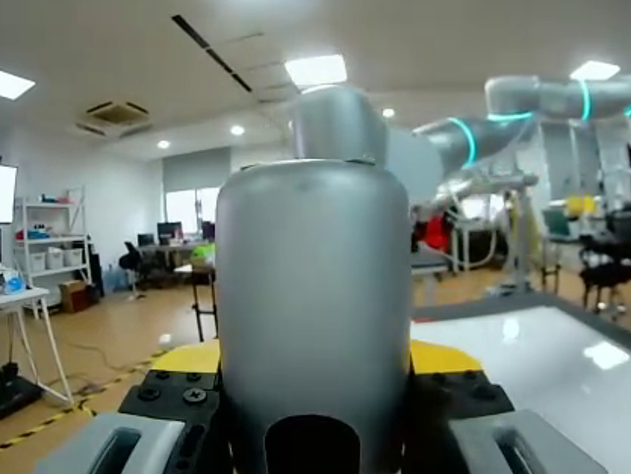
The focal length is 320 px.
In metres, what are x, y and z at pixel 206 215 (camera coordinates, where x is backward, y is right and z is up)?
(-5.382, -1.905, 0.345)

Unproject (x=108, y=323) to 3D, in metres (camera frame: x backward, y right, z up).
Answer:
(-3.023, -2.353, -1.043)

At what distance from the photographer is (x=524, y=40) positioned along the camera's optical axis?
225.5 cm

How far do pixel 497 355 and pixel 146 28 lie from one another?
112.20 inches

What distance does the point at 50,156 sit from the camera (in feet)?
11.214

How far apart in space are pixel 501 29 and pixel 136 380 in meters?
4.209

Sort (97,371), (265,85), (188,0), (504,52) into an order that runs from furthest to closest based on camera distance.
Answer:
(265,85), (504,52), (97,371), (188,0)

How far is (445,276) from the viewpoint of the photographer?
4.354m

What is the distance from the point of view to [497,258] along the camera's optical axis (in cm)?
443.0

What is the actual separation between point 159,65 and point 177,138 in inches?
85.29

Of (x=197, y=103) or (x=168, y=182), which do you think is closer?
(x=197, y=103)

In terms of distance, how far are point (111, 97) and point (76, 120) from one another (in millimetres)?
946

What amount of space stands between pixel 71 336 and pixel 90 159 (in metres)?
3.088

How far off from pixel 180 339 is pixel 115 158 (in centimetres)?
378.0

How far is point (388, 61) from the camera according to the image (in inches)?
116.65

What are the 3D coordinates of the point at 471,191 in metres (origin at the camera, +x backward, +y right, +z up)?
(-1.604, 0.856, 0.235)

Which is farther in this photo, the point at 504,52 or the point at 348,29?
the point at 504,52

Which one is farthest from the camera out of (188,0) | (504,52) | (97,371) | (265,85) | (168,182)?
(168,182)

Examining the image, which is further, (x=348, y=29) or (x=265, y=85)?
(x=265, y=85)

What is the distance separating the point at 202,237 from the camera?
5347 millimetres

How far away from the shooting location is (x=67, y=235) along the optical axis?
11.884ft

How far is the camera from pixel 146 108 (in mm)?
3453

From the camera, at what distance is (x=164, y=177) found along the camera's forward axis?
5473mm
